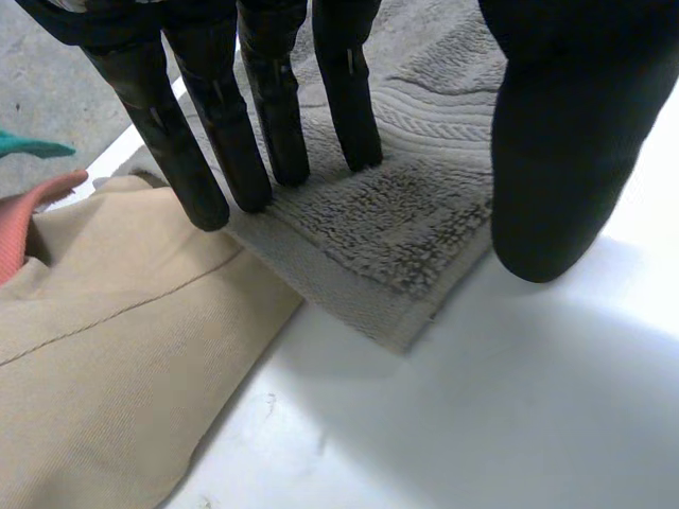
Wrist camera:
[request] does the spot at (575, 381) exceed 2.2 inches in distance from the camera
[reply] Yes
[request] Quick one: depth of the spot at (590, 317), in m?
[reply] 0.103 meters
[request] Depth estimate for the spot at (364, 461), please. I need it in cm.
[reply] 10.2 centimeters
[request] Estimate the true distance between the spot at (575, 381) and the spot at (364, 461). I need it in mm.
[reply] 54 millimeters
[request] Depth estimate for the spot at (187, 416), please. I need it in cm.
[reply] 12.5 centimeters
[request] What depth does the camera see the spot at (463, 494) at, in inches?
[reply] 3.6 inches
